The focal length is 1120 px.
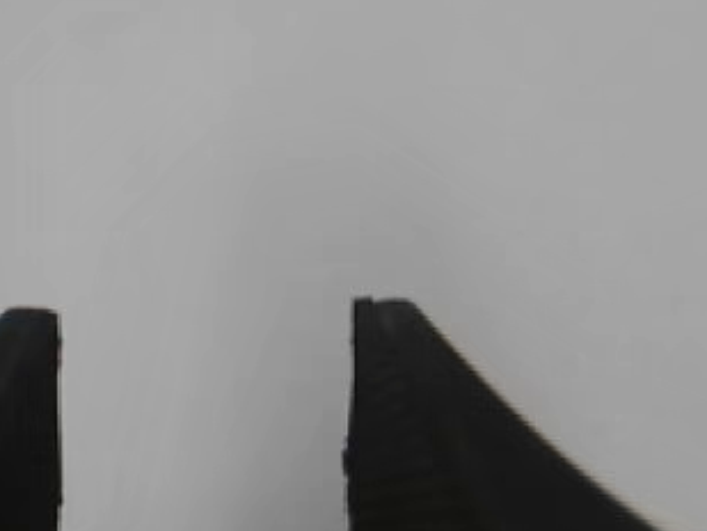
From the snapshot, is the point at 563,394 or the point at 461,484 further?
the point at 563,394

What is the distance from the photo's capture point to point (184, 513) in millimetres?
355

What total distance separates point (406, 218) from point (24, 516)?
32.2 centimetres

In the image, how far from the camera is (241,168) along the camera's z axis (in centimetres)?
41.9

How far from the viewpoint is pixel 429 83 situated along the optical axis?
0.45 m

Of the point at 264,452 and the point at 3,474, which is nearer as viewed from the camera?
the point at 3,474

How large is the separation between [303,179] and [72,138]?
9.0 centimetres

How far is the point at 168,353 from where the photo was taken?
38.0cm

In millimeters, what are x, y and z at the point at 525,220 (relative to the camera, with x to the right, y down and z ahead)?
(62, -17, 420)

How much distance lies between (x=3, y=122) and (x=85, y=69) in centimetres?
4.0

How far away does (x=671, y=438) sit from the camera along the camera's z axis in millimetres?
385

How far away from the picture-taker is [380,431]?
10.5 centimetres

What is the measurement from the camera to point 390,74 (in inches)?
17.64

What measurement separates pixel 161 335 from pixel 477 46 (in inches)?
7.04

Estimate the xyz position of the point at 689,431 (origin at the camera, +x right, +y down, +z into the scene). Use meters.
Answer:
(0.107, 0.052, 0.387)

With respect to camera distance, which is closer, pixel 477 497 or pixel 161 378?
pixel 477 497

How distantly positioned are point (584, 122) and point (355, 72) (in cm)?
9.0

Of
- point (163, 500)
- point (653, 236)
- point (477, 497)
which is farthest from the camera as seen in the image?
point (653, 236)

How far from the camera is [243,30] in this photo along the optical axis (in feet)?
1.48

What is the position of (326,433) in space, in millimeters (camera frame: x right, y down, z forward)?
(-9, 54, 373)

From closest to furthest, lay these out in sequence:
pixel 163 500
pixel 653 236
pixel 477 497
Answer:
pixel 477 497, pixel 163 500, pixel 653 236

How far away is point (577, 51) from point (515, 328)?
13.0 centimetres

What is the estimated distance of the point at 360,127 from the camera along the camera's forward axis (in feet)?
1.42
